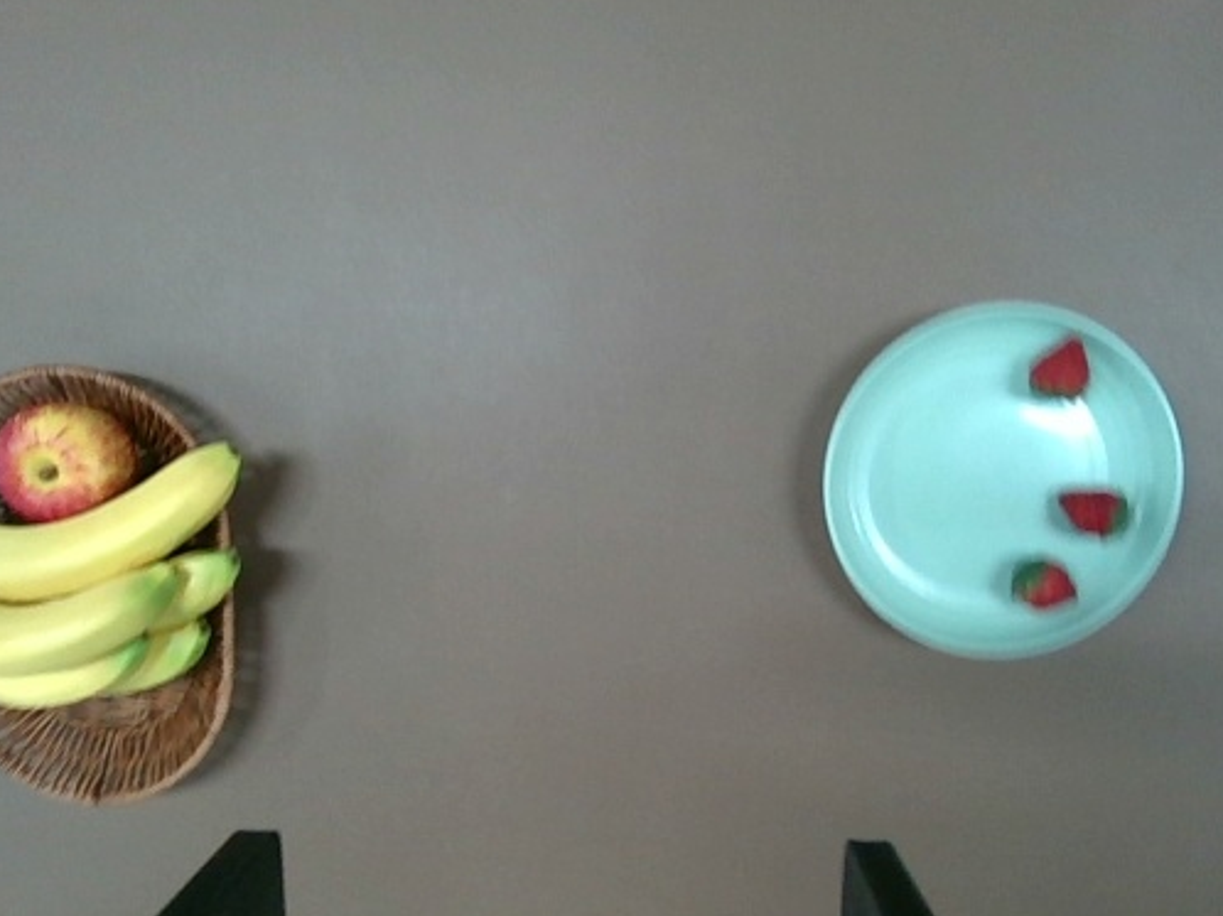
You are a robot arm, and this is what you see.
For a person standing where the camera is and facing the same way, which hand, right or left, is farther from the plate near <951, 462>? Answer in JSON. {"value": "left"}
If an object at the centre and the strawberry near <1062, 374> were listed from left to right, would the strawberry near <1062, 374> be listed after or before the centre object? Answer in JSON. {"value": "after"}
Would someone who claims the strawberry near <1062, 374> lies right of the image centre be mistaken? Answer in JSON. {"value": "no"}
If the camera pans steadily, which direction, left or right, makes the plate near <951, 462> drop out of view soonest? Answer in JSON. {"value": "left"}
